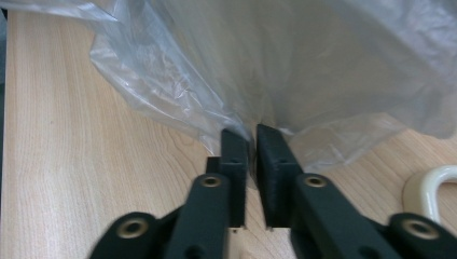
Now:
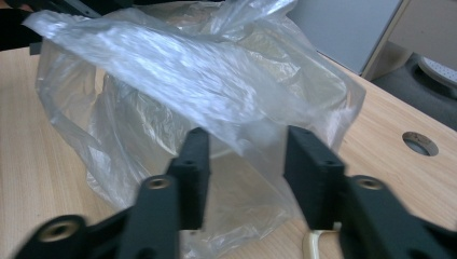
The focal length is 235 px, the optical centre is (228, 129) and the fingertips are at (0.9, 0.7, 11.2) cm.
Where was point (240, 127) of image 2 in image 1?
out of view
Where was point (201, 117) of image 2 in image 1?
out of view
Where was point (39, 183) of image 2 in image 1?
[54, 88]
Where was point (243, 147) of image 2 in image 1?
out of view
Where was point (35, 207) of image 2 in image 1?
[48, 113]
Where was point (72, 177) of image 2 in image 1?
[91, 83]
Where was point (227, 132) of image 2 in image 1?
out of view
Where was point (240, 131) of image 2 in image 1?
out of view
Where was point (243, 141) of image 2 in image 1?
out of view
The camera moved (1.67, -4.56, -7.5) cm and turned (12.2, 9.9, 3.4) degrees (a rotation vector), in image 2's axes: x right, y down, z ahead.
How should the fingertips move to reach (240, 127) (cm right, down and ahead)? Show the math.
Match in image 1: out of view, so can't triangulate
Estimated depth ≈ 11.3 cm
Right of the camera = (x - centre x) * depth / focal length = (240 - 228) * 11.3 / 235 = 0.6 cm
Down from the camera = (y - centre y) * depth / focal length = (127 - 129) * 11.3 / 235 = -0.1 cm
From the fingertips = (right, down, depth) - fingertips = (0.6, -0.1, 11.3) - (0.9, 0.7, 11.2) = (-0.3, -0.8, 0.1) cm
Between the fingers? yes
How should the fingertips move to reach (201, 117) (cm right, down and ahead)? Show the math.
Match in image 1: out of view, so can't triangulate
Estimated depth ≈ 11.2 cm
Right of the camera = (x - centre x) * depth / focal length = (201 - 228) * 11.2 / 235 = -1.3 cm
Down from the camera = (y - centre y) * depth / focal length = (117 - 129) * 11.2 / 235 = -0.6 cm
From the fingertips = (right, down, depth) - fingertips = (-1.3, -0.6, 11.2) - (0.9, 0.7, 11.2) = (-2.2, -1.3, 0.0) cm
Between the fingers? maybe
